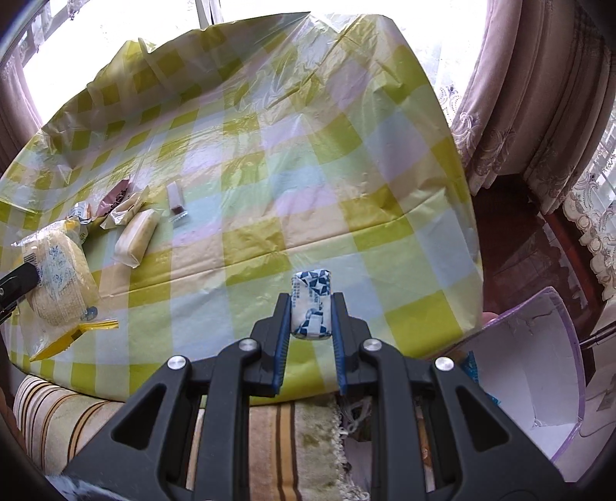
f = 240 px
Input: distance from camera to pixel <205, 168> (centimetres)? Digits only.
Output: 26.9
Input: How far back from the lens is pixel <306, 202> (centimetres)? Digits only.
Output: 22.5
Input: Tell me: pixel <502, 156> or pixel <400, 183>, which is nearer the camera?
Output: pixel <400, 183>
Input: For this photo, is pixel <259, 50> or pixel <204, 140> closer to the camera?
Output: pixel <204, 140>
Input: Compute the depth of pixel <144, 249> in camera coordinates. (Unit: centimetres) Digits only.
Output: 20.1
